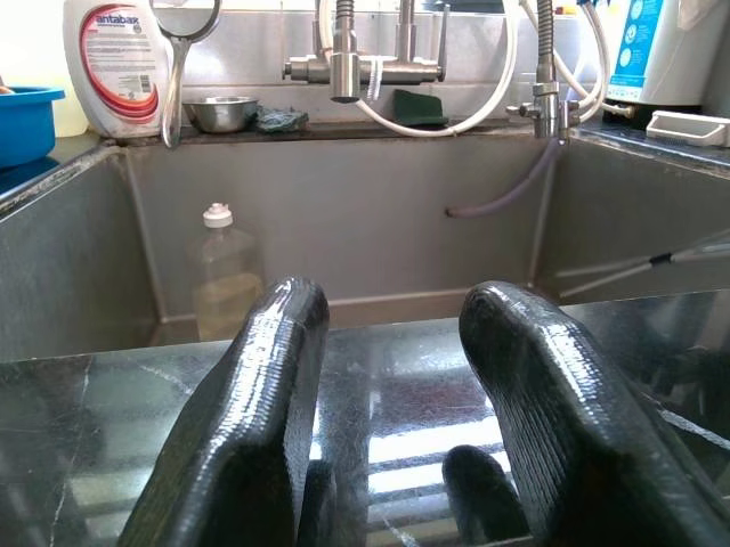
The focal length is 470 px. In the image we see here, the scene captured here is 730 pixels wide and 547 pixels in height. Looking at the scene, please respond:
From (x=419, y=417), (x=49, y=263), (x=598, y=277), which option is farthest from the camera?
(x=598, y=277)

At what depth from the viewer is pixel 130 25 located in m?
0.451

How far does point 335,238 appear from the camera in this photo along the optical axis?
1.899ft

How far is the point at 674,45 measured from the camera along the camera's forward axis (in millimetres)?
485

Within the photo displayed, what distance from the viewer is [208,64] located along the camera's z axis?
1.706 feet

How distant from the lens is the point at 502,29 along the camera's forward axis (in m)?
0.569

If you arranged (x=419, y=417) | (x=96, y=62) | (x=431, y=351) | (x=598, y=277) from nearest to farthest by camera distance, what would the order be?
(x=419, y=417) → (x=431, y=351) → (x=96, y=62) → (x=598, y=277)

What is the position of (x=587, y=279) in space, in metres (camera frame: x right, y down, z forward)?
(0.253, 0.010, 0.532)

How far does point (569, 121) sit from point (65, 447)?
0.479 meters

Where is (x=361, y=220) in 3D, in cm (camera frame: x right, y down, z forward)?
(-1.1, -6.3, 57.5)

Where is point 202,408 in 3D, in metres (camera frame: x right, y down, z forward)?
(-0.022, 0.018, 0.061)

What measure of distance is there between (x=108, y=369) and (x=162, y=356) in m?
0.015

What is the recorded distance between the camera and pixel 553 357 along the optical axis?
0.219ft

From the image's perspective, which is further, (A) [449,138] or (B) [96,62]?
(A) [449,138]

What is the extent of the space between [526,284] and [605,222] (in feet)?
0.572

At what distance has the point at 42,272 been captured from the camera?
0.310 metres

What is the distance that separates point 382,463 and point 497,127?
21.40 inches

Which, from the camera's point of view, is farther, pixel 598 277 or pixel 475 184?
pixel 475 184

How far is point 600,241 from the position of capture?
0.510m

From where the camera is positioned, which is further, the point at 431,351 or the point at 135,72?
the point at 135,72

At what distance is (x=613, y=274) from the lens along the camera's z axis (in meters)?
0.491

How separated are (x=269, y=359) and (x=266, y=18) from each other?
54.9 cm

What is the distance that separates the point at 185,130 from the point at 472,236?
0.373m
